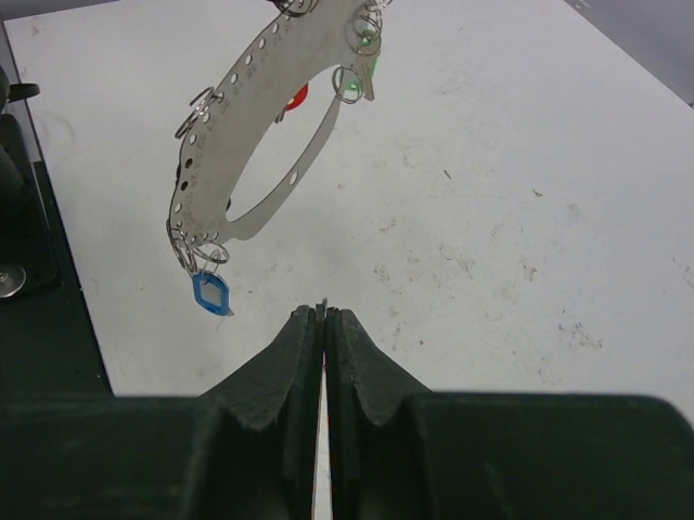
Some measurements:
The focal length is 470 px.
If I drew a straight line from pixel (643, 170) to pixel (334, 224), how long would it be? I need it in centimetres.
Answer:
35.4 cm
Measure how far pixel (27, 169) and pixel (142, 325) are from each other. I need it in centimetres.
Answer:
19.0 cm
Need depth of pixel (405, 155) from the camera. I need it in centimetres.
Answer:
48.2 cm
